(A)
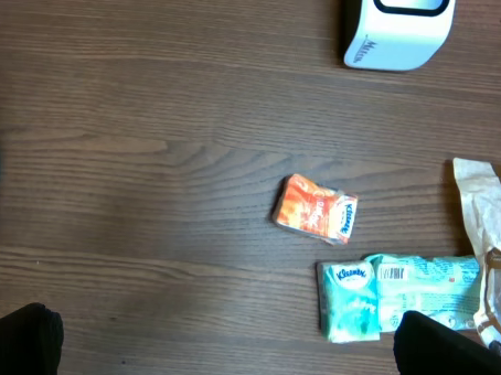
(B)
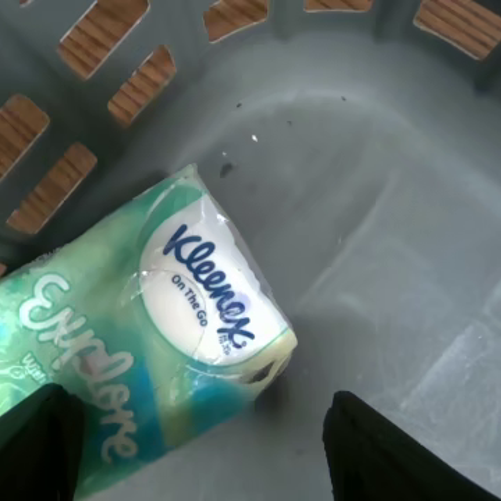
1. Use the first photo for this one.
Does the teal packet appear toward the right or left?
Right.
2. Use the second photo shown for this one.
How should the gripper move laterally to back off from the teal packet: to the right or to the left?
Right.
